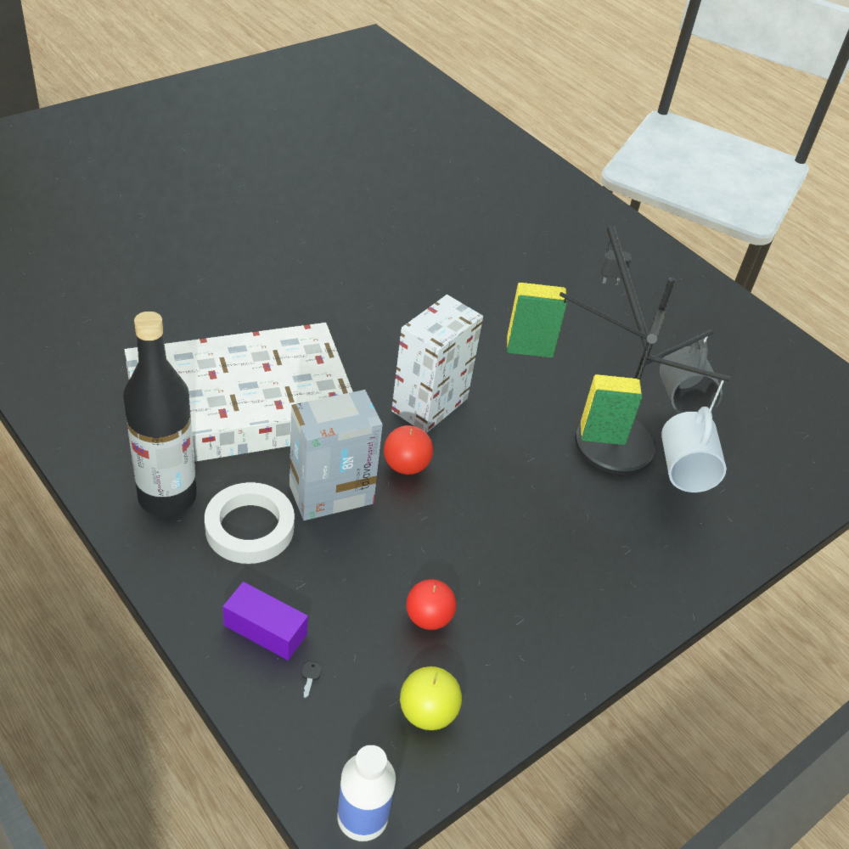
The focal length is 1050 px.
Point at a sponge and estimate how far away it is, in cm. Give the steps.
Location: (536, 320)
Opposite edges: (511, 315), (560, 325)
Size in pixels = √((560 − 511)² + (325 − 315)²) = 50 px
Actual size ≈ 6.6 cm
Distance from the camera = focal length × actual size / size in pixels = 1050 × 6.6 / 50 = 138.6 cm
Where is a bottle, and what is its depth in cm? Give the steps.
Location: (159, 425)
Opposite edges: (125, 416), (189, 411)
Size in pixels = √((189 − 125)² + (416 − 411)²) = 64 px
Actual size ≈ 7.3 cm
Distance from the camera = focal length × actual size / size in pixels = 1050 × 7.3 / 64 = 119.8 cm
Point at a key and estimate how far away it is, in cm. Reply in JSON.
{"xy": [311, 675], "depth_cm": 122.0}
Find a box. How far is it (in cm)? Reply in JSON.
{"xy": [252, 385], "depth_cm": 146.7}
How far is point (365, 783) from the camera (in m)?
1.03
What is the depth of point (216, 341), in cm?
152.0
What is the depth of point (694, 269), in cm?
185.5
